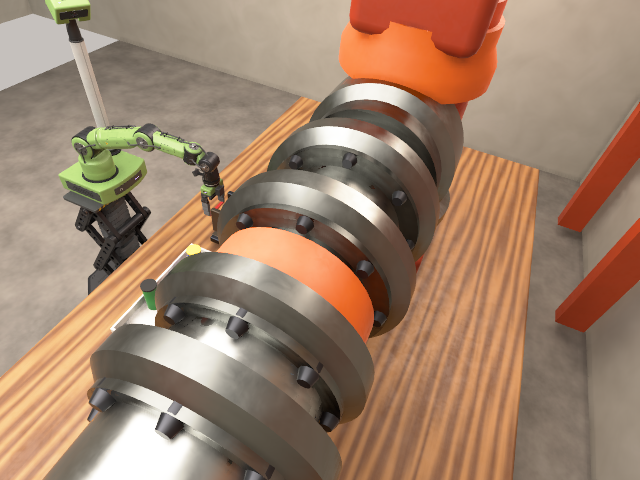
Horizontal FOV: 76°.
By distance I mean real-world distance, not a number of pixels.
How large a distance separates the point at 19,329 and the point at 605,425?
3.333m

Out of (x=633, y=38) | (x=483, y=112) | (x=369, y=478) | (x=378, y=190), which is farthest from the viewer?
(x=483, y=112)

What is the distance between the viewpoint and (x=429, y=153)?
53.00 inches

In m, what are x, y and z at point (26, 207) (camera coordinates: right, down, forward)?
(-2.207, -0.244, 3.076)

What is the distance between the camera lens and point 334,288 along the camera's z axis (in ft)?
2.956

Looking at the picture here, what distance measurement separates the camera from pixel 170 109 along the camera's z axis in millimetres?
4224

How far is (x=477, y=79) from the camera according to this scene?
4.633ft

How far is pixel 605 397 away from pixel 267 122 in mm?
3573

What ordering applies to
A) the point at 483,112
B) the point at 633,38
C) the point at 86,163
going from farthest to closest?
the point at 483,112 → the point at 633,38 → the point at 86,163

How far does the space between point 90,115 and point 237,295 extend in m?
4.060

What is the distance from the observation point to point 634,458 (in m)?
1.892

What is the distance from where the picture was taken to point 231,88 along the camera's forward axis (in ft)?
15.288

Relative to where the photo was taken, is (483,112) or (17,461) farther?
(483,112)

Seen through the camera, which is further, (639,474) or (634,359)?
(634,359)

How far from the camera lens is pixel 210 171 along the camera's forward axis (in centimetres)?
158.3

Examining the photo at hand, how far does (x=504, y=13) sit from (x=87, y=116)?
153.79 inches

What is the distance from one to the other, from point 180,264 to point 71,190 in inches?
50.44

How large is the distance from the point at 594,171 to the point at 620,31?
1.162m

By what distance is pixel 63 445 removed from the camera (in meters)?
1.296

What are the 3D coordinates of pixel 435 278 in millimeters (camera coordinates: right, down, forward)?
(545, 182, 1931)

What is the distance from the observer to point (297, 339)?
30.64 inches

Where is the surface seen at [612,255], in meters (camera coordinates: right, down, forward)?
(1.627, 0.086, 2.276)

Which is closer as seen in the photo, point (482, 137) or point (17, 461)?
point (17, 461)
